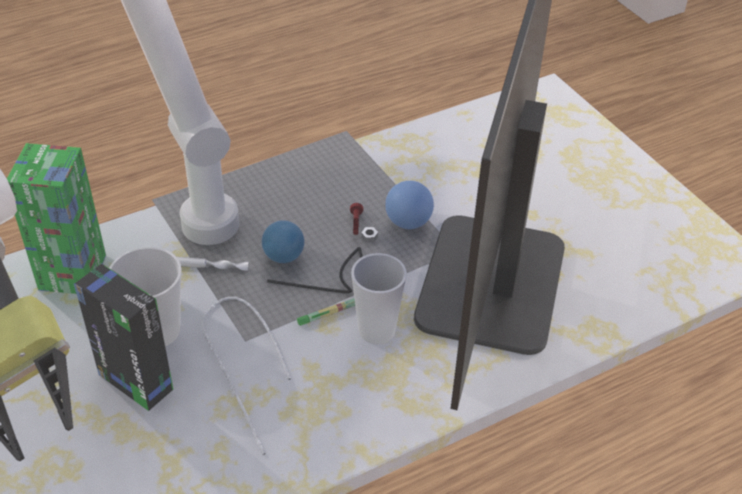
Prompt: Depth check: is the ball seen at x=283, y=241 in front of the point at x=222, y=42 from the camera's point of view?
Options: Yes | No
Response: Yes

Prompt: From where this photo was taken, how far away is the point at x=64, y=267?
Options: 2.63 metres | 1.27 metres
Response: 1.27 metres

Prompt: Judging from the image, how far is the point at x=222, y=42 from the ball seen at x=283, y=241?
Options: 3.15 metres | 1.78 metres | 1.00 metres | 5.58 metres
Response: 1.78 metres

